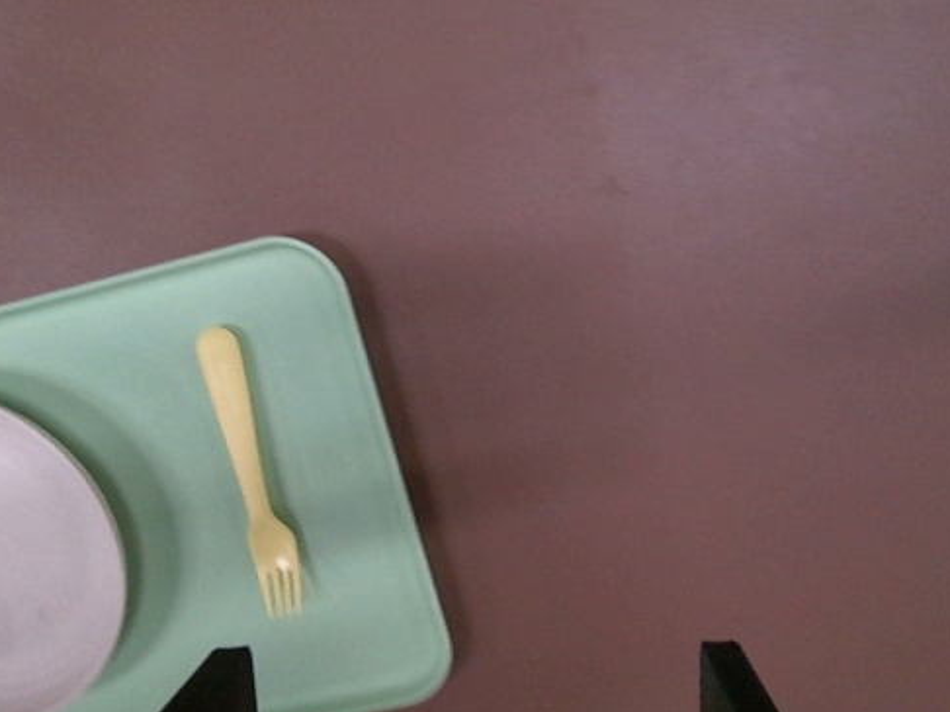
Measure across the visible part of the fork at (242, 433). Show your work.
Real size ≈ 16.1 cm
Endpoints: (214, 327), (291, 612)
Size in the image = sqrt((291 - 214)^2 + (612 - 327)^2) = 295 px
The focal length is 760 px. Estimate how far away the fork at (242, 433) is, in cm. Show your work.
Distance = focal length * real size / size in the image = 760 * 16.1 / 295 = 41.5 cm
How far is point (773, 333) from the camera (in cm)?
38.3
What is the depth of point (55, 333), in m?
0.39
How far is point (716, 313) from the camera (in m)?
0.38
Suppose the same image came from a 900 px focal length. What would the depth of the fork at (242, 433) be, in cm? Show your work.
Distance = focal length * real size / size in the image = 900 * 16.1 / 295 = 49.1 cm
